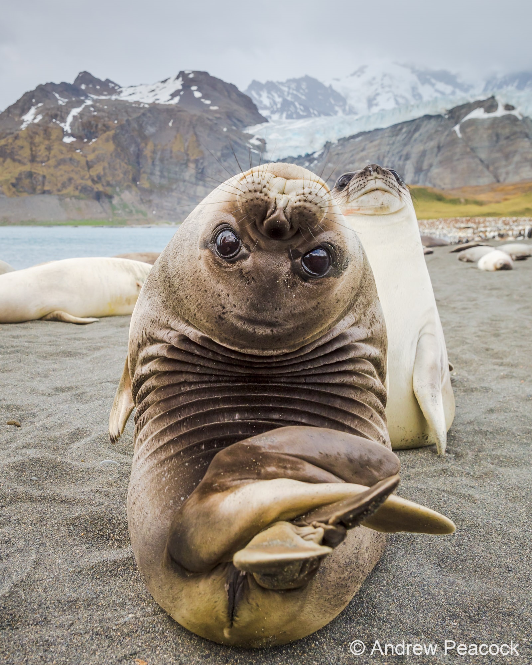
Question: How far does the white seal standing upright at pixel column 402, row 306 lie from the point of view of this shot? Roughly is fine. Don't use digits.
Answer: One hundred eighty-one centimetres

